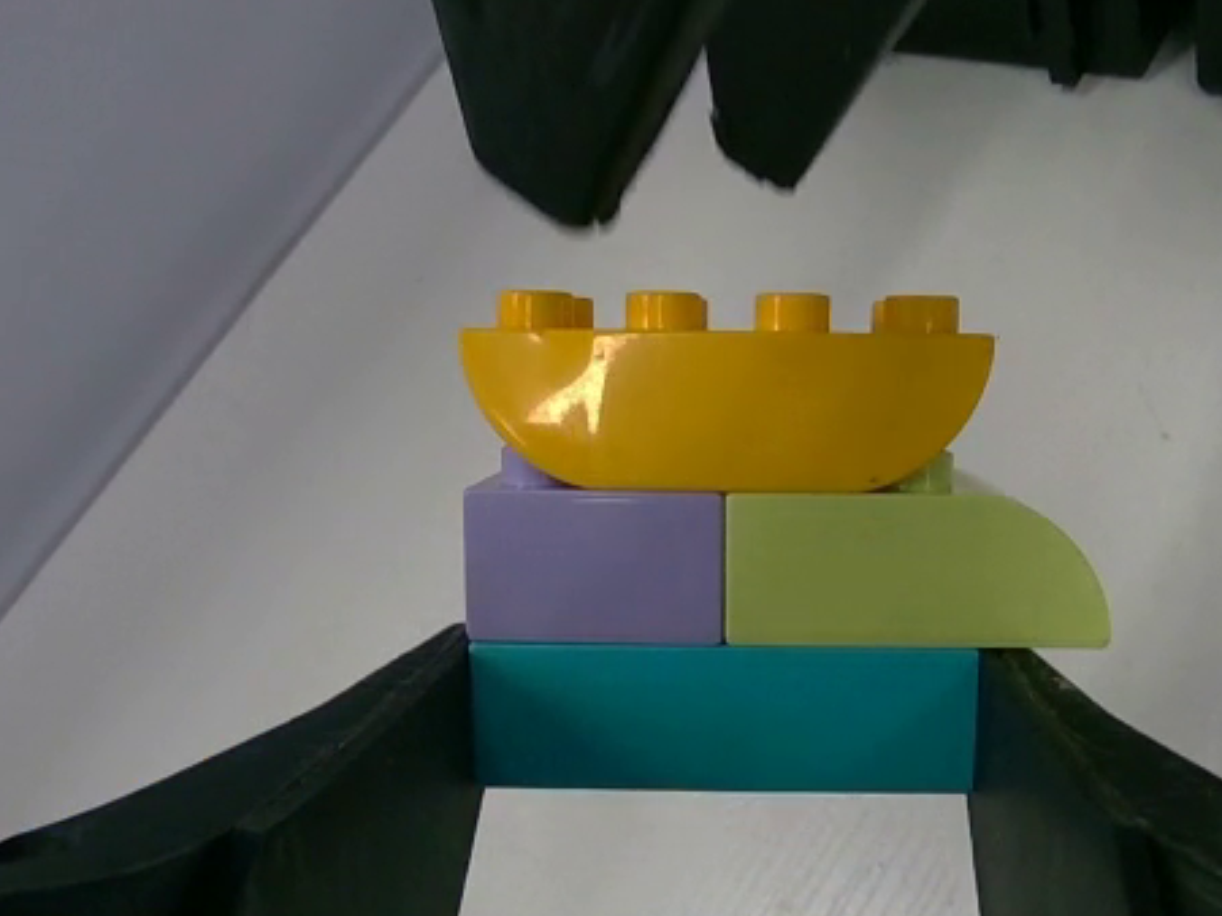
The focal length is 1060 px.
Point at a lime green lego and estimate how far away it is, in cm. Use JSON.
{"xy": [909, 570], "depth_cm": 12.6}
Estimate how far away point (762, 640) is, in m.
0.128
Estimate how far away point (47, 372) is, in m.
0.485
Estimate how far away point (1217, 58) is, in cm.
33.6
